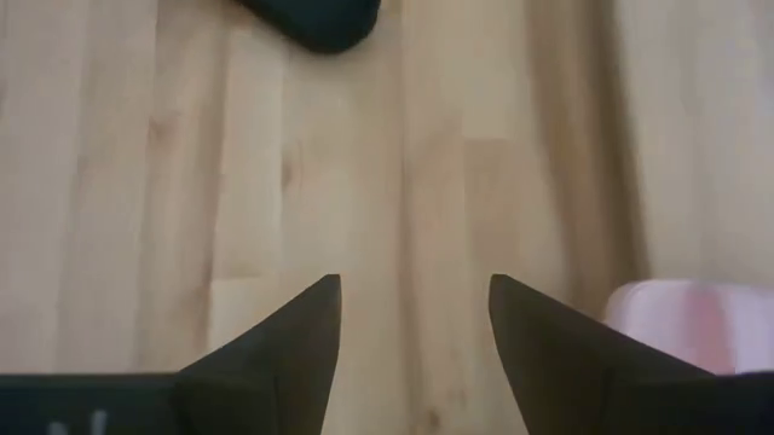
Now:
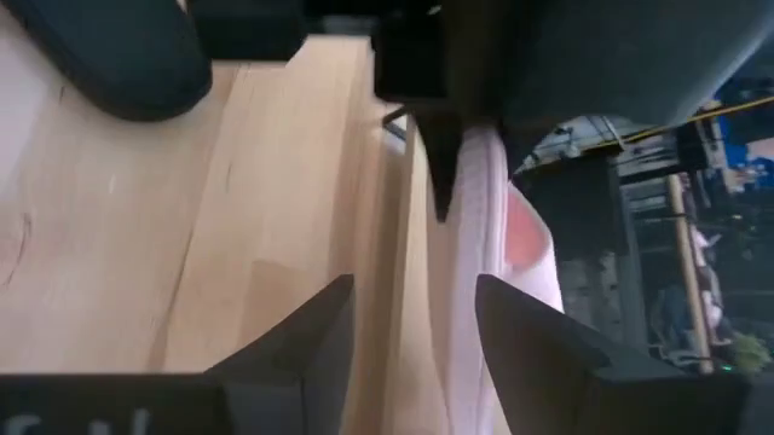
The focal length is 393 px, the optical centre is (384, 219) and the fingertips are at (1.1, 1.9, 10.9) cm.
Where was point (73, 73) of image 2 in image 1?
[291, 33]
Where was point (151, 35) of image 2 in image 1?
out of view
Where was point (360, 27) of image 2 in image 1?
out of view
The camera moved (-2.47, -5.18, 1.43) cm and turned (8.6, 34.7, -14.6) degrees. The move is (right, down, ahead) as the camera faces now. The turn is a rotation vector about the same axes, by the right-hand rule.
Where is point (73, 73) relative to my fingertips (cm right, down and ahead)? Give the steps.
In image 1: (291, 33)
Lens distortion: small
Corrected for the turn = (291, 33) rotated by (-8.6, -34.7, 14.6) degrees = (46, -9)
Disparity in y = -9 - 73 = -82 px
Pixels from centre = -9 - 219 = -228 px
Depth = (focal length * move down - pixels from centre * move ahead) / disparity = (393 * (-5.18) - (-228) * 1.43) / (-82) = (-2035.74 - (-326.04)) / (-82) = -1709.7 / (-82) = 20.9 cm
Right of the camera ≈ -16.8 cm
Down from the camera ≈ -7.9 cm
Offset = (right, down, depth) - fingertips = (-16.8, -7.9, 20.9) - (1.1, 1.9, 10.9) = (-17.9, -9.8, 10.0) cm
Would the fingertips close on that exact spot? no
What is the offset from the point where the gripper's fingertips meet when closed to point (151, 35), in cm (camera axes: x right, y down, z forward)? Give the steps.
In image 1: out of view, so can't triangulate
Depth by eye ≈ 22.5 cm
Right of the camera ≈ -13.5 cm
Down from the camera ≈ -10.7 cm
Offset = (right, down, depth) - fingertips = (-13.5, -10.7, 22.5) - (1.1, 1.9, 10.9) = (-14.6, -12.6, 11.6) cm
Would the fingertips close on that exact spot? no
